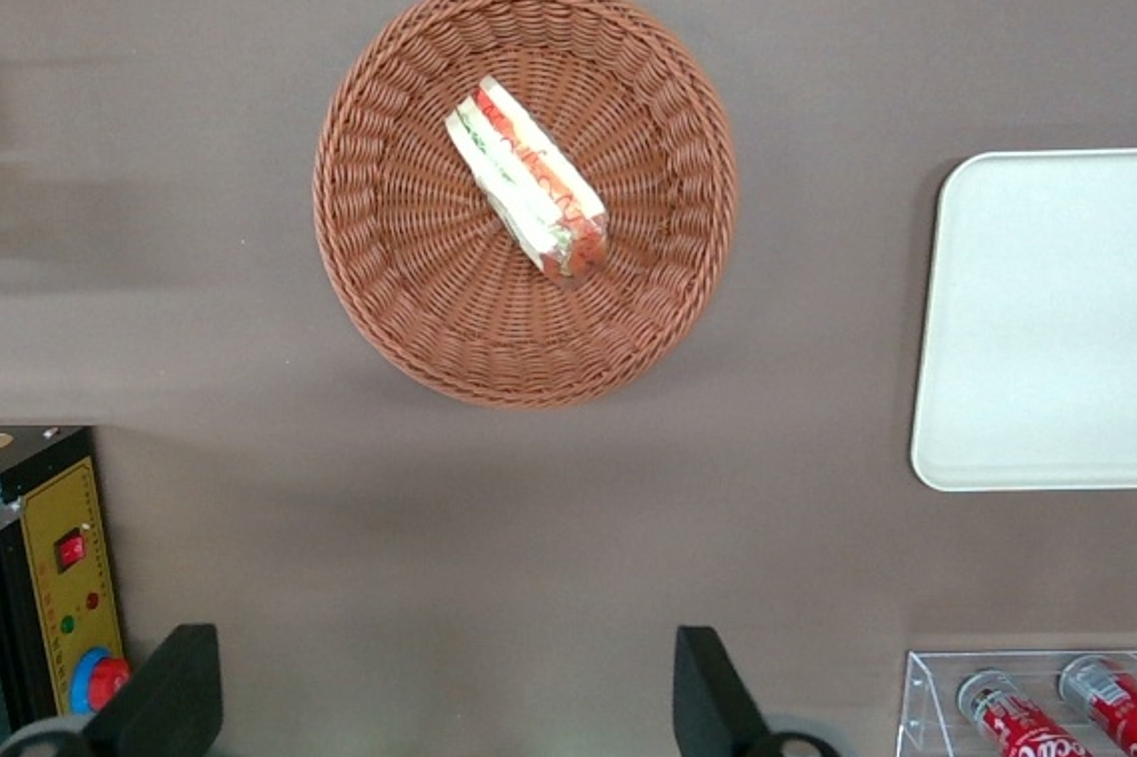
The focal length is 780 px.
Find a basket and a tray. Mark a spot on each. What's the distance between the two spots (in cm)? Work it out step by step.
Basket: pixel (390, 282), depth: about 59.4 cm
Tray: pixel (1036, 320), depth: about 59.9 cm
Gap in the image plane: about 50.1 cm
Depth gap = 59.9 - 59.4 = 0.5 cm
Total distance = sqrt(gap in the image plane^2 + depth gap^2) = sqrt(50.1^2 + 0.5^2) = 50.1 cm
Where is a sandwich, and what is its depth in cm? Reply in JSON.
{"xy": [524, 176], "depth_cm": 49.6}
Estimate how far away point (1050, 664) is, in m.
0.674
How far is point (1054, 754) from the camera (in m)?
0.585
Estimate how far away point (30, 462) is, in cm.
56.1
